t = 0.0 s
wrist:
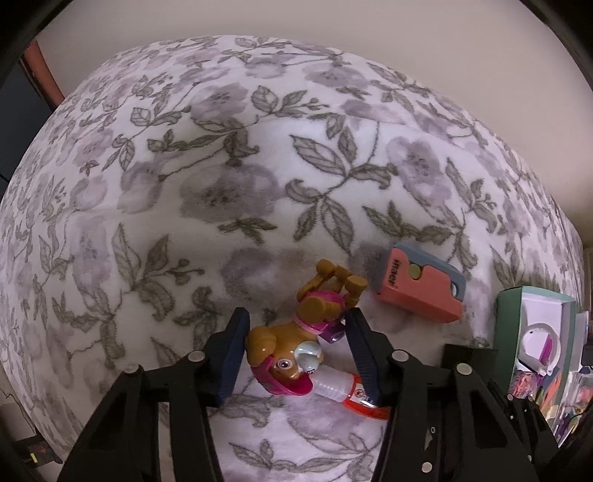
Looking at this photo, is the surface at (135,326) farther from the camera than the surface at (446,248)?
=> No
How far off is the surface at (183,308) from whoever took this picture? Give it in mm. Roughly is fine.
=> Approximately 135 mm
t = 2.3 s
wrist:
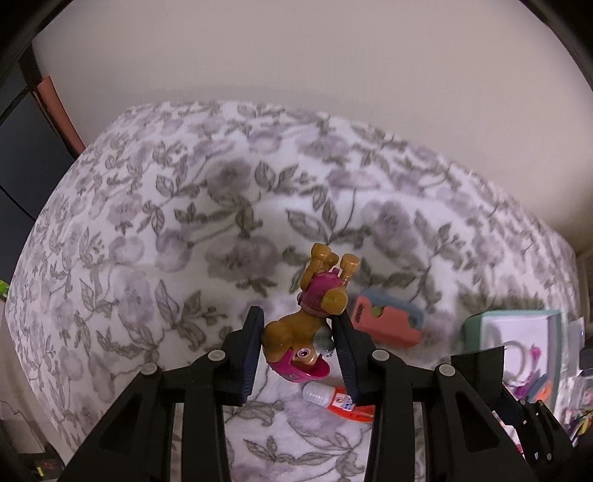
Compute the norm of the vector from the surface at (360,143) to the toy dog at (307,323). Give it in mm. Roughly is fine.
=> Approximately 294 mm
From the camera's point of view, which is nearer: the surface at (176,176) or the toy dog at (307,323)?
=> The toy dog at (307,323)
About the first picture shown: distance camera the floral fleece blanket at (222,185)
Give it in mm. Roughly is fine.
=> Approximately 160 mm
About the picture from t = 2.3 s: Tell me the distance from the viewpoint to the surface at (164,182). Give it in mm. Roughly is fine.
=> Approximately 278 mm
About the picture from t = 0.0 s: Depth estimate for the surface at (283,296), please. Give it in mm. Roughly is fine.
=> Approximately 142 mm
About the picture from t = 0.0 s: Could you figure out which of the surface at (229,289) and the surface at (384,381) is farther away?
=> The surface at (229,289)
